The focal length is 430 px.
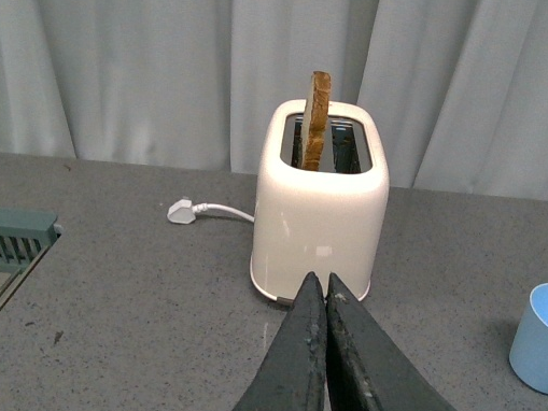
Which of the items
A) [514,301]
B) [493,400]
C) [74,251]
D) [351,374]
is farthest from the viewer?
[74,251]

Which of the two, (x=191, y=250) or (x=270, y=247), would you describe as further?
(x=191, y=250)

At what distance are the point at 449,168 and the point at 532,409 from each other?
38.9 cm

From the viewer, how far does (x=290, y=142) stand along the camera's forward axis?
18.13 inches

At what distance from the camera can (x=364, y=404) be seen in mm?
66

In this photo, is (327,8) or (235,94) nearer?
(327,8)

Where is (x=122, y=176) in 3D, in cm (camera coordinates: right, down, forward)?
(-24.6, -4.6, 69.9)

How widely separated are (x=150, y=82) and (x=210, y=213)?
0.232m

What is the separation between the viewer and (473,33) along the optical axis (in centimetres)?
56.3

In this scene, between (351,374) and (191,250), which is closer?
(351,374)

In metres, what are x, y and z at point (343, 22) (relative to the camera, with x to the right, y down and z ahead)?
(0.096, -0.252, 0.590)

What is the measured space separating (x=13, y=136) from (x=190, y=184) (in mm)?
328

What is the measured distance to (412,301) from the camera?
49.6 centimetres

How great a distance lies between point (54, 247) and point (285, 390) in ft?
1.822

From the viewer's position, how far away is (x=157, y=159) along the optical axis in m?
0.741

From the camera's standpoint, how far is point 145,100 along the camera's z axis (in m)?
0.688

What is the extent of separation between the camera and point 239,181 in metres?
0.702

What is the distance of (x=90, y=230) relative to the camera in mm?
576

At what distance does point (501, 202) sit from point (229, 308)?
1.608 feet

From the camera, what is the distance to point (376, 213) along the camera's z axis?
40.7 centimetres

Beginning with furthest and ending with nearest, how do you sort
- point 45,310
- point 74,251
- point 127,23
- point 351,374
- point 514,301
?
point 127,23
point 74,251
point 514,301
point 45,310
point 351,374

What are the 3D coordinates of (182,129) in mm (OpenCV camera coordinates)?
(-150, -124, 706)

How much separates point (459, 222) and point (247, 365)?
0.402 meters
